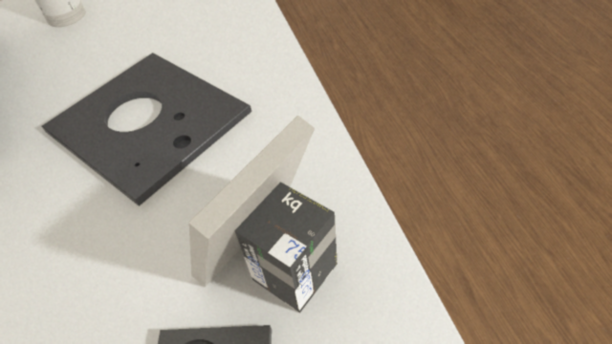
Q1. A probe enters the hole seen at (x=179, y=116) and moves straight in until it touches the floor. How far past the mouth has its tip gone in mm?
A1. 4

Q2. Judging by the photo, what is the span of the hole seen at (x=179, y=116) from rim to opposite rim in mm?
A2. 10

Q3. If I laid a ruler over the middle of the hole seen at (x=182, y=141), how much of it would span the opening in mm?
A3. 16

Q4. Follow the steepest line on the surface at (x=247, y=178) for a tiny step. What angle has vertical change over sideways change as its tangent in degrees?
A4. 20

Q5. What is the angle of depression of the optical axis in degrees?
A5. 51

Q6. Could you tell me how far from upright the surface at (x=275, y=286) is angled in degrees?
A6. 0

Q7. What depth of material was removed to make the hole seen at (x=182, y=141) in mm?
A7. 6

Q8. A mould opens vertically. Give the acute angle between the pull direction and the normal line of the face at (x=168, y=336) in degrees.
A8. 0

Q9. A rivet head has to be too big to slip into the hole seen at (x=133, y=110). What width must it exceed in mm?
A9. 54

